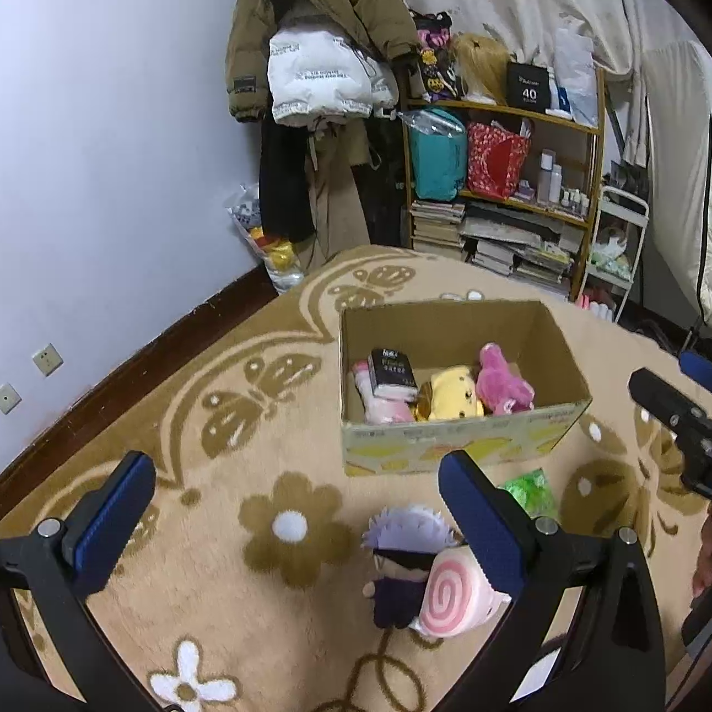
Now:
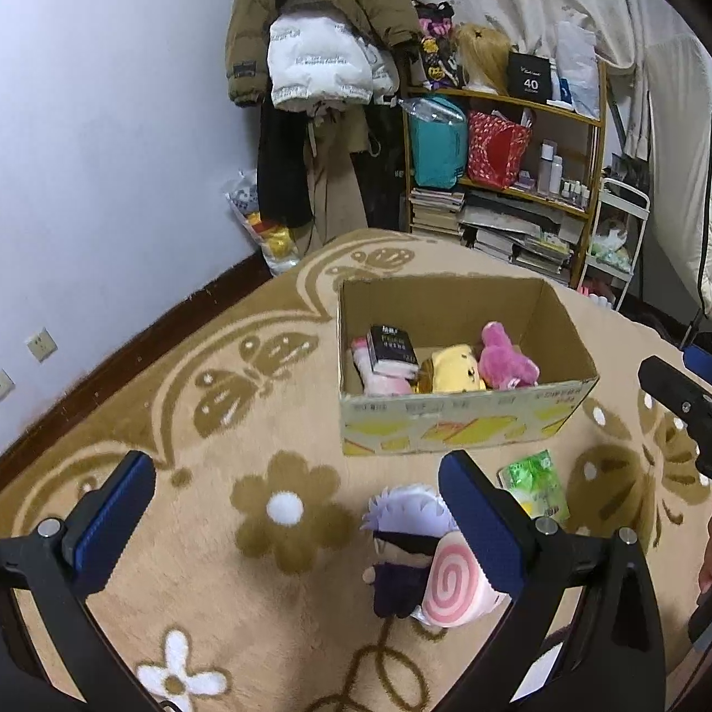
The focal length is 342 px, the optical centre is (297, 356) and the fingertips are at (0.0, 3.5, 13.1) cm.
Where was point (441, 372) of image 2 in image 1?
[439, 394]
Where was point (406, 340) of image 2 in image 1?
[406, 364]
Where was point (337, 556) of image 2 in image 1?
[339, 571]
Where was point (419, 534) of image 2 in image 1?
[416, 551]
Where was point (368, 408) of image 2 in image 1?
[368, 434]
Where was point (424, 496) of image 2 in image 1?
[421, 515]
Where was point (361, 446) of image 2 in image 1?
[362, 467]
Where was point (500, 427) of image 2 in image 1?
[495, 448]
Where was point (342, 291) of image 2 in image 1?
[343, 317]
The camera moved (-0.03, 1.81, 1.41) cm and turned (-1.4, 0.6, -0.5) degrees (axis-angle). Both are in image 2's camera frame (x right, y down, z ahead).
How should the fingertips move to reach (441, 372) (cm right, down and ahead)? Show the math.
In image 1: (439, 394)
Lens distortion: too large to triangulate
Depth by eye ≈ 33.1 cm
Right of the camera ≈ 14.9 cm
Down from the camera ≈ 1.7 cm
From the fingertips = (right, down, depth) - fingertips = (14.9, 1.7, 33.1) - (0.0, 3.5, 13.1) = (14.9, -1.8, 20.0) cm
If I closed now, would that point be between the fingertips? no
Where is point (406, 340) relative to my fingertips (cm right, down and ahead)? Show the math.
In image 1: (406, 364)
Lens distortion: small
With the camera's turn undone = (406, 364) rotated by (1.4, -0.6, 0.5) degrees = (402, 357)
Shift in y = 357 - 340 = 17 px
Pixels from centre = 357 - 356 = 1 px
Depth = (focal length × move down - pixels from centre × move ahead) / shift = (342 × 1.81 - 1 × 1.41) / 17 = (619.02 - 1.41) / 17 = 617.61 / 17 = 36.3 cm
Right of the camera ≈ 12.0 cm
Down from the camera ≈ -1.7 cm
From the fingertips = (right, down, depth) - fingertips = (12.0, -1.7, 36.3) - (0.0, 3.5, 13.1) = (12.0, -5.2, 23.2) cm
If I closed now, would that point be between the fingertips? no
